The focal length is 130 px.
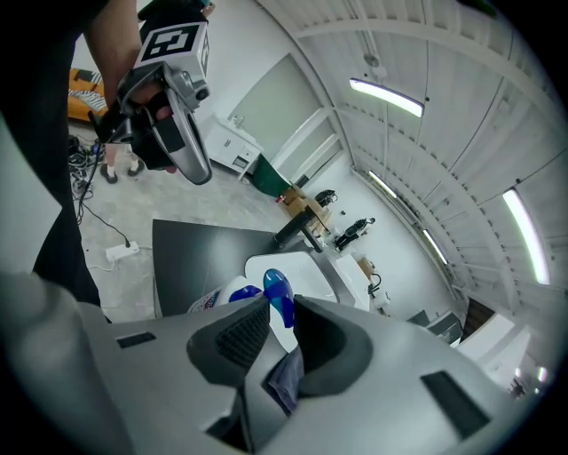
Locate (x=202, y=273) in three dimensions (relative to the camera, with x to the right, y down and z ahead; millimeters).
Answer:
(-155, 85, 227)

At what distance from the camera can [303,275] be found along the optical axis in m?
0.626

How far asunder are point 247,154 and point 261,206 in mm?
1001

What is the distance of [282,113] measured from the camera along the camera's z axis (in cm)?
238.5

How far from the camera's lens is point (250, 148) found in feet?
7.014

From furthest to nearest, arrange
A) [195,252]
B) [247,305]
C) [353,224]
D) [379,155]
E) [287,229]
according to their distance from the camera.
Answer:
[353,224], [379,155], [287,229], [195,252], [247,305]

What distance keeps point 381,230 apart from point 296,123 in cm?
430.6

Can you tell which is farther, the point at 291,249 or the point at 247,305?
the point at 291,249

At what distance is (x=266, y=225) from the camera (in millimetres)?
2196

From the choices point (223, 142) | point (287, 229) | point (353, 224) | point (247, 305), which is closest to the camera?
point (247, 305)

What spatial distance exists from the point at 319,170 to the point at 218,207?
392.2 centimetres

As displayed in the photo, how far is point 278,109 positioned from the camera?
7.489 ft

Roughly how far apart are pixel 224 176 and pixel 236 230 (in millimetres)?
2245

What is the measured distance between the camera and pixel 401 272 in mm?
3507

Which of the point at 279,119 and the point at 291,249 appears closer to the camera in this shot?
the point at 291,249

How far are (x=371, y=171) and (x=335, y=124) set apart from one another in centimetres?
179.7

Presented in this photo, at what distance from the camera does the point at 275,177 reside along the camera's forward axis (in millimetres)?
2837

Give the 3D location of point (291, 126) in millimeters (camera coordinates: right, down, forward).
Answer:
(178, -2433, 2739)

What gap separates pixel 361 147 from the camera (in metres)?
3.467

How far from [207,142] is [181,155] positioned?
90.98 inches

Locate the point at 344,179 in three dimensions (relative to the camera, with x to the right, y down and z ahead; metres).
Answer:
(2.518, -2.070, 5.102)

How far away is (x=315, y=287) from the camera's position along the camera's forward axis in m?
0.589

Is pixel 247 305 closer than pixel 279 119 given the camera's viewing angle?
Yes
